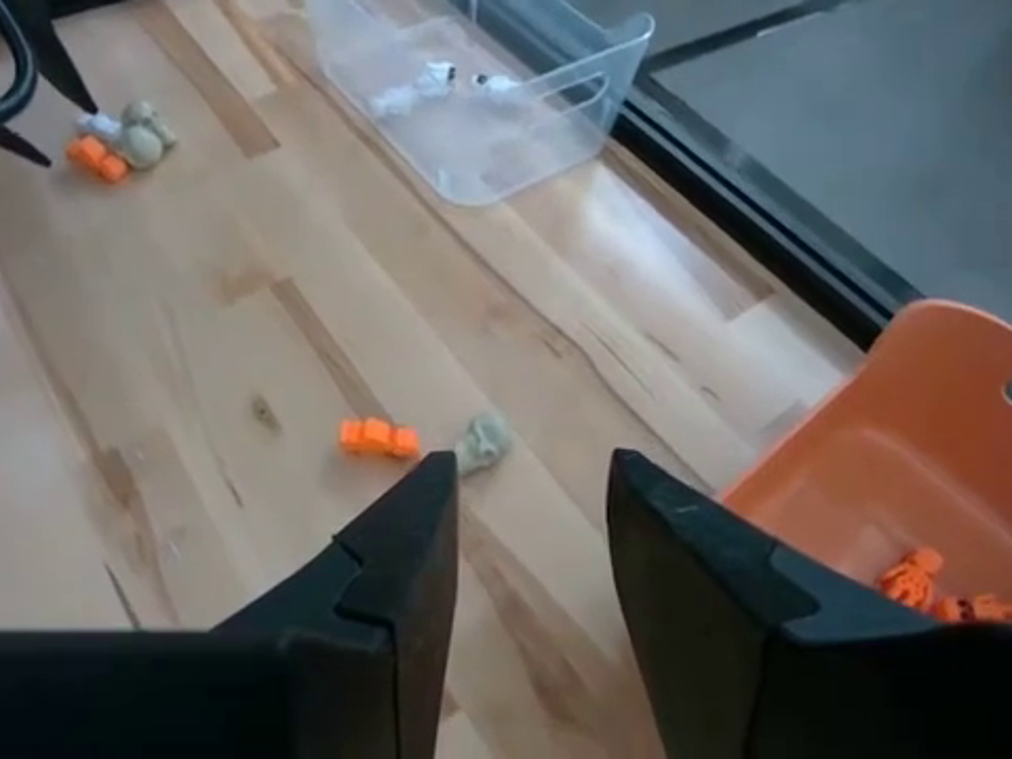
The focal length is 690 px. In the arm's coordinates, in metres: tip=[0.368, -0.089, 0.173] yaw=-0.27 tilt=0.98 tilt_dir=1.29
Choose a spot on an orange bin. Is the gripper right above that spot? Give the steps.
Orange bin: at (920, 464)
Going straight down, the gripper lands at: (498, 702)
Error right in the picture ≈ 0.198 m
Error up in the picture ≈ 0.102 m
Picture right, in the arm's axes = (cos(yaw), sin(yaw)) = (cos(-0.27), sin(-0.27)) = (0.964, -0.267)
Picture up, in the arm's axes = (-sin(yaw), cos(yaw)) = (0.267, 0.964)
Move = error right × picture right + error up × picture up = 0.198 × (0.964, -0.267) + 0.102 × (0.267, 0.964) = (0.218, 0.045) m
Target = tip + move = (0.368, -0.089) + (0.218, 0.045) = (0.586, -0.044) m
Distance to move = √(0.218² + 0.045²) = 0.223 m
Lined up (within 0.02 m)? 0.223 ≥ 0.02, so no
